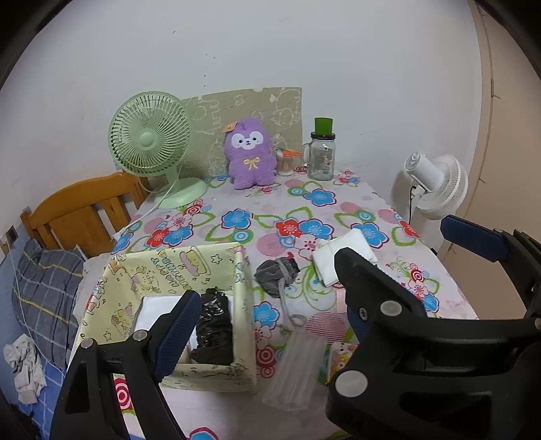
- From where this photo was taken, how far away is the point at (328, 321)? I need it in mm. No need to be exact. Leave out the unit.
= 262
- please estimate depth for the point at (197, 359)
I need it in mm. No need to be exact. Leave out the unit.
= 191
- Work out which of the point at (216, 68) and the point at (267, 371) is closer to the camera.
= point at (267, 371)
- Camera distance of the point at (211, 77)? I need it in mm. No need to be exact. Leave out the unit.
= 482
- Which one's nearer, the point at (390, 177) or the point at (184, 375)?
= point at (184, 375)
